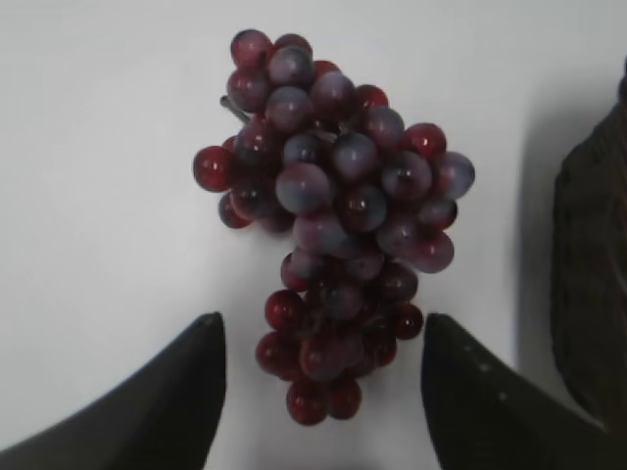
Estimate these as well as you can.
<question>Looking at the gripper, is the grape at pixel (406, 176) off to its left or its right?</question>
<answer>right</answer>
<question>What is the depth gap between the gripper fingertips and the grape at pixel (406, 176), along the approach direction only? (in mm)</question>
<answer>84</answer>
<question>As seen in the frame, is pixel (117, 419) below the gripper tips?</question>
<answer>yes</answer>
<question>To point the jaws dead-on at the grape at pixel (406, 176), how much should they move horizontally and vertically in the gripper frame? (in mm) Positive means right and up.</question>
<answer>(33, 23)</answer>
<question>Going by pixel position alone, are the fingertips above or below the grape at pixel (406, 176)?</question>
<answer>below</answer>
